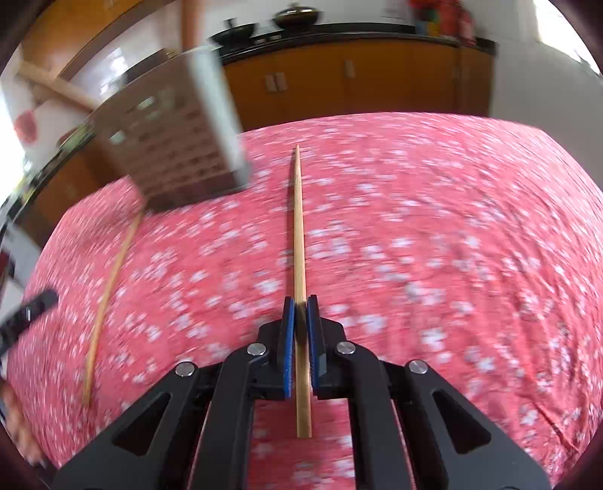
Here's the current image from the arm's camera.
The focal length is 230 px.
Is the point at (236, 141) out past 30 centimetres from the camera?
nope
I'd like the distance from the camera to the point at (430, 162). Roughly is fine. Don't use digits.
twenty centimetres
how far apart the point at (430, 162) and the point at (447, 318)
Roughly is fine. Don't use digits.
seventeen centimetres
Is the point at (161, 111) nearer to the camera than the point at (126, 182), or the other way round?
the point at (161, 111)
Please identify which of the point at (447, 318) and the point at (221, 260) is nearest the camera.
the point at (447, 318)
From this vantage point, how far off is the point at (456, 115)? Roughly is fine. Don't use digits.
twenty-eight centimetres
